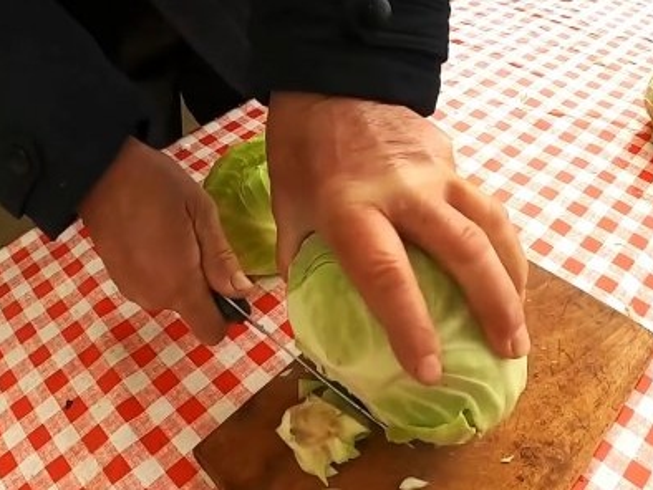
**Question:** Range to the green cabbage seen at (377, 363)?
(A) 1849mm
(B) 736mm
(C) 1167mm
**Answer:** B

